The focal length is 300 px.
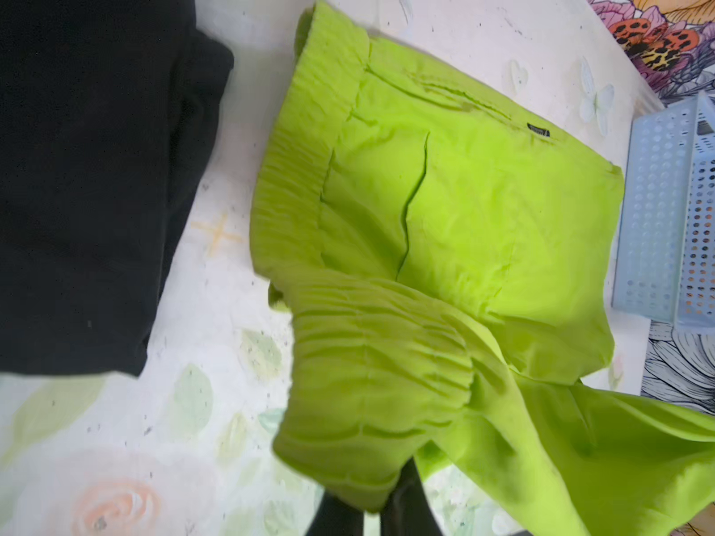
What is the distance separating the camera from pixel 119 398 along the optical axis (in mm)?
195

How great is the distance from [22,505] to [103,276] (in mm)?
132

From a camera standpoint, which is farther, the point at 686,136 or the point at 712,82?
the point at 712,82

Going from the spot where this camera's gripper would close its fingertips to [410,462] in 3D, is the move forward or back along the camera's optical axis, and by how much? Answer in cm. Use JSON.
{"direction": "back", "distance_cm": 2.2}

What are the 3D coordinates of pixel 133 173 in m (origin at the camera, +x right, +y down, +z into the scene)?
(-0.117, -0.046, 0.163)

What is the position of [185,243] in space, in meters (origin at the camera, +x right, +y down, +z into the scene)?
(-0.113, -0.015, 0.205)

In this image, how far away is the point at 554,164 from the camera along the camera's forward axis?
0.364 m

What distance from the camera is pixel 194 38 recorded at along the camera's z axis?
18.1cm

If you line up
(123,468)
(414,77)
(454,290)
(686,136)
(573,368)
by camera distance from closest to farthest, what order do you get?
(123,468) → (414,77) → (454,290) → (573,368) → (686,136)

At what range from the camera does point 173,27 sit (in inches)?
6.50

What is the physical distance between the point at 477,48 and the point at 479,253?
0.682ft

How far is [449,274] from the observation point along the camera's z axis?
0.991 ft

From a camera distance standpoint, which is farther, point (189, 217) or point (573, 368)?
point (573, 368)

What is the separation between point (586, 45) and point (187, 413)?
2.059 feet

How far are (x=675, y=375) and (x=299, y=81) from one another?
2.850ft

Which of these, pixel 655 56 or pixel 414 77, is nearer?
pixel 414 77

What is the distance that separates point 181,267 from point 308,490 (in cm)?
19.6

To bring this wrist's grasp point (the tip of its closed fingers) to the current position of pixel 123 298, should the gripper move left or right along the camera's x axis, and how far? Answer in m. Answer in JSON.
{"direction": "left", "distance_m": 0.126}

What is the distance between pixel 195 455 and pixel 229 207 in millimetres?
162

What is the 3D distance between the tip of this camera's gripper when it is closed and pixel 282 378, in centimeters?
16.1

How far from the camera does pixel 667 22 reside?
41.9cm

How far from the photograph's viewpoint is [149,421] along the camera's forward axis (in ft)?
0.668

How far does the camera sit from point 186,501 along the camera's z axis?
0.216 meters

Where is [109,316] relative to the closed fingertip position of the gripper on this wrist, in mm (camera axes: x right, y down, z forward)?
(-131, -25, 67)

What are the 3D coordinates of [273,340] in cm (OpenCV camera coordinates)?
(-6.4, 5.1, 23.6)

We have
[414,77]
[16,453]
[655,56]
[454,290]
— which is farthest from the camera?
[655,56]

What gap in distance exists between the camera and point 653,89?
543mm
